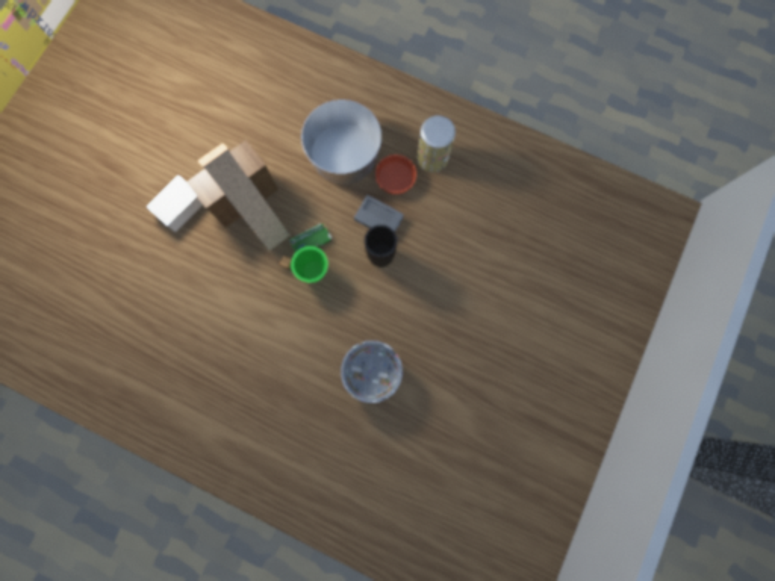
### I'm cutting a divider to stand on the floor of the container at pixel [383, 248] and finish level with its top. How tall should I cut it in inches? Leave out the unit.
4.1

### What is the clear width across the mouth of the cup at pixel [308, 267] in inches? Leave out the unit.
2.4

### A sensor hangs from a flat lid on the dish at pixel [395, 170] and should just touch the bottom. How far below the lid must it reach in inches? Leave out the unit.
0.8

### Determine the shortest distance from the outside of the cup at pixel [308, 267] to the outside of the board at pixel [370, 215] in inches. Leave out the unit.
4.2

